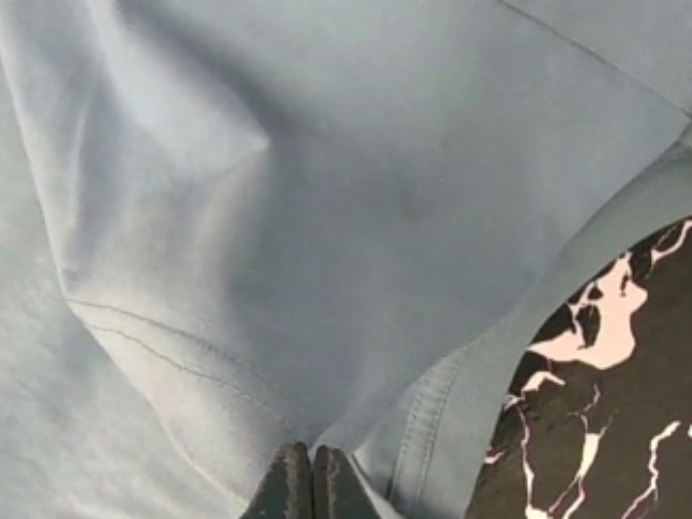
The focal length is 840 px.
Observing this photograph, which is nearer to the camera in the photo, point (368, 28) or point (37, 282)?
point (368, 28)

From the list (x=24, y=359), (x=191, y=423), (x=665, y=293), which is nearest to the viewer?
(x=191, y=423)

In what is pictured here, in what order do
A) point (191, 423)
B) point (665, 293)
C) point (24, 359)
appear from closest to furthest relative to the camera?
point (191, 423) → point (665, 293) → point (24, 359)

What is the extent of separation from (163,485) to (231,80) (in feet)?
0.492

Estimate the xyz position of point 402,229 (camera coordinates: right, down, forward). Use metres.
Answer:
(0.017, -0.009, 0.257)

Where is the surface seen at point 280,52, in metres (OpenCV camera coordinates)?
(-0.019, -0.060, 0.254)

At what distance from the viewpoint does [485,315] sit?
0.857 feet

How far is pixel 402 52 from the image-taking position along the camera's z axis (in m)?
0.252

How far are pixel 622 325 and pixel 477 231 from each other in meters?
0.062

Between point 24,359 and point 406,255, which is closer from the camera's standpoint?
point 406,255

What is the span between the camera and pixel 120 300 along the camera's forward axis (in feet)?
0.806

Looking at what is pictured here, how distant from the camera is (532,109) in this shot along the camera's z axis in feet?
0.827

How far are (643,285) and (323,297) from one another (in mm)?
105

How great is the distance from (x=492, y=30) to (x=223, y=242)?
3.88 inches

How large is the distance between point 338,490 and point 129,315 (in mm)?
144

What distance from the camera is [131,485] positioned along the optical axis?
30.5cm

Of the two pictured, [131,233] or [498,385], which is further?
[498,385]

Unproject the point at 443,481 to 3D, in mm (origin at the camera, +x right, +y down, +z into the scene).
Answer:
(34, 77, 284)

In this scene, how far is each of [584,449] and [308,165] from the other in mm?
137

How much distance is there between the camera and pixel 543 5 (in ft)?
0.814

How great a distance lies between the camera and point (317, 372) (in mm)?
247

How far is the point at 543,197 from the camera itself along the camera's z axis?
255 mm

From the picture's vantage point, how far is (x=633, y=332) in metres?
0.277
